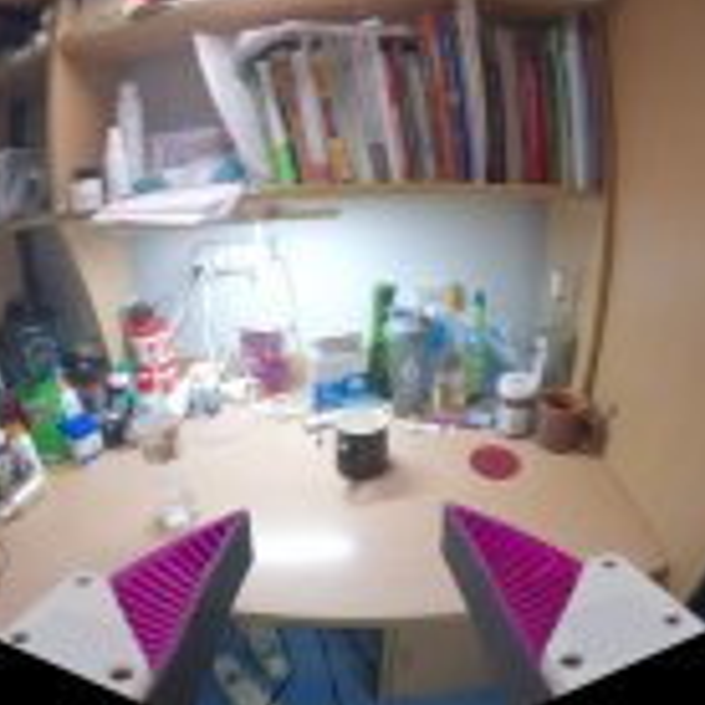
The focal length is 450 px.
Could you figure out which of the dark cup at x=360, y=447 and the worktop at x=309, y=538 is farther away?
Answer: dark cup
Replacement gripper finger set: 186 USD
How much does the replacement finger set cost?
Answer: The replacement gripper finger set costs 186 USD.
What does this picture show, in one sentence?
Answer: It's a wide-angle view from a gripper facing a cluttered wooden desk with a shelf of books above it.
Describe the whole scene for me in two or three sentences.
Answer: A pale wooden desk is cluttered along the back and left with bottles, tubs and mugs, and a dark cup stands near the middle. A shelf above holds a row of books plus some papers and white bottles. Two gripper fingers with magenta ribbed inner faces reach in from the bottom corners.
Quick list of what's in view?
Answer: Desk, books, shelf, bottles, mugs, red disc, papers, shoes, gripper fingers.
